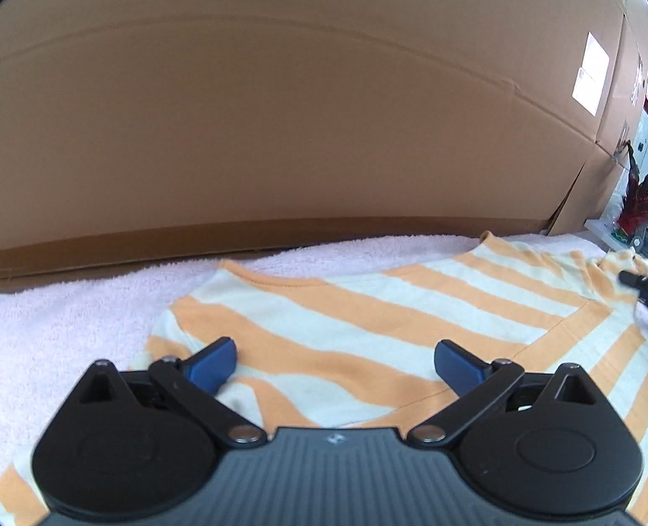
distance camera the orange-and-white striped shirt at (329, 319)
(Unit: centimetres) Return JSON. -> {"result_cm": 17.8}
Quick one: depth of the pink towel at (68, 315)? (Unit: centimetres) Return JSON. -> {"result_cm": 14.6}
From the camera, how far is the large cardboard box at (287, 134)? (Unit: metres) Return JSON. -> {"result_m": 0.189}
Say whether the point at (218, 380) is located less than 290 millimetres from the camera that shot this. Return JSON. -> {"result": true}
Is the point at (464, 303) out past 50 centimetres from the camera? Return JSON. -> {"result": false}
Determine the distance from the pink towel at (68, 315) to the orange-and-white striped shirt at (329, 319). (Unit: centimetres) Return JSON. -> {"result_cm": 16.5}
